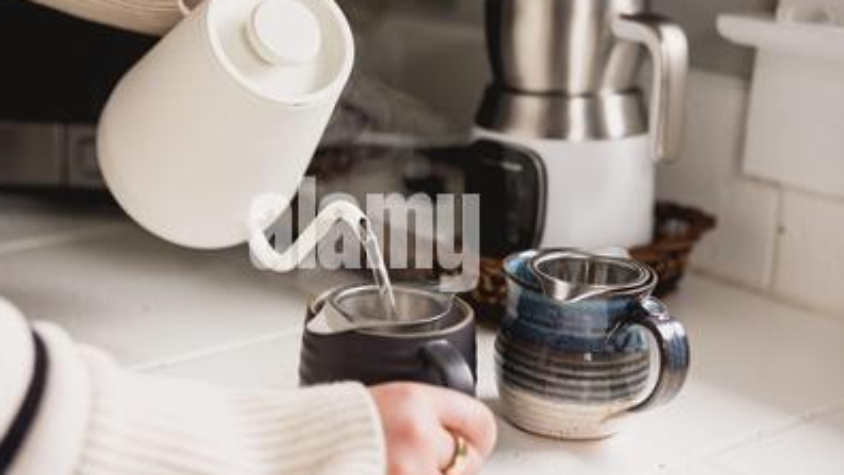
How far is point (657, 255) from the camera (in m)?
1.404
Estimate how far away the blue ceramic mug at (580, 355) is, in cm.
113.9
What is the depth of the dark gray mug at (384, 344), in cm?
109.2
